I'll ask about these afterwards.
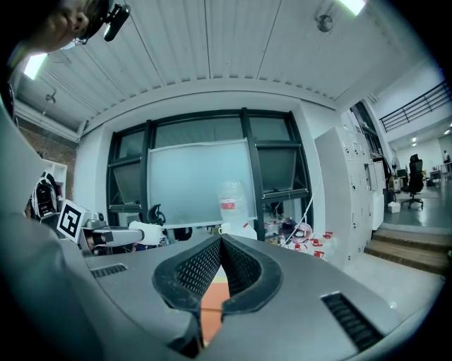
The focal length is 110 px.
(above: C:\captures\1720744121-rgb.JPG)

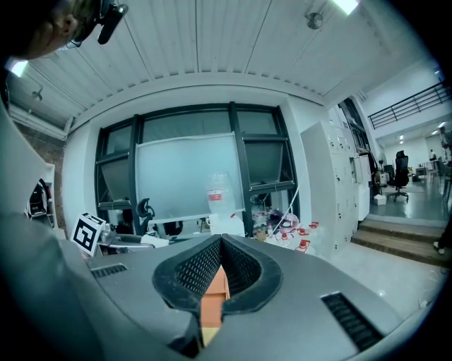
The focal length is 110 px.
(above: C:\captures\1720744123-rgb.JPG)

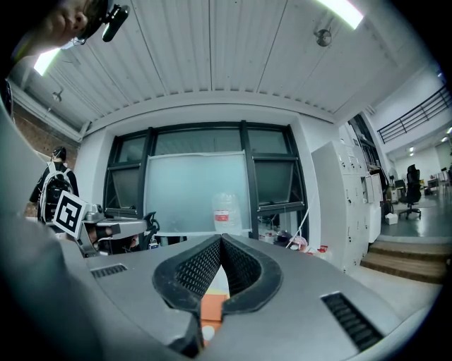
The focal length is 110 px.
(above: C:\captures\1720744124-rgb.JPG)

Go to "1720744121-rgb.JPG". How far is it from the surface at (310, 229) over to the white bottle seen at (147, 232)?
About 179 centimeters.
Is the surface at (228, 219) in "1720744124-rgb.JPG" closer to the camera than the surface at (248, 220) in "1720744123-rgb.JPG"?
Yep.
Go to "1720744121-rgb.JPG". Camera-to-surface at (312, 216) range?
About 137 centimeters.
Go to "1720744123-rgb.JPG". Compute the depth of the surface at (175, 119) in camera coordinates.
About 157 centimeters.
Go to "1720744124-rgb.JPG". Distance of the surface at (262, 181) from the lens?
About 168 centimeters.
